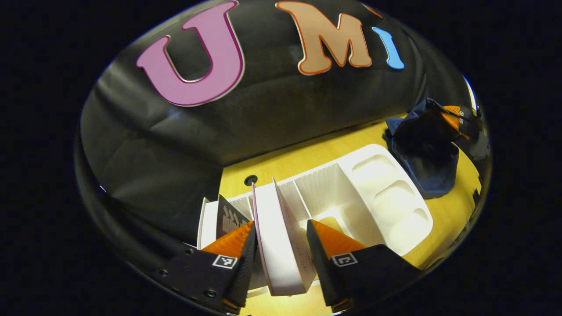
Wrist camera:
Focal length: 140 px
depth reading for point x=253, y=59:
0.24 m.
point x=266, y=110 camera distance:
0.38 m.
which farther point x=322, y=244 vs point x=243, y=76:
Point x=243, y=76.
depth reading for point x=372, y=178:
0.19 m.
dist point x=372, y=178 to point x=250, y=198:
0.20 m.
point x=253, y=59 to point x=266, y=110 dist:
0.17 m.
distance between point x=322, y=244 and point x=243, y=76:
0.37 m.
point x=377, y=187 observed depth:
0.18 m.
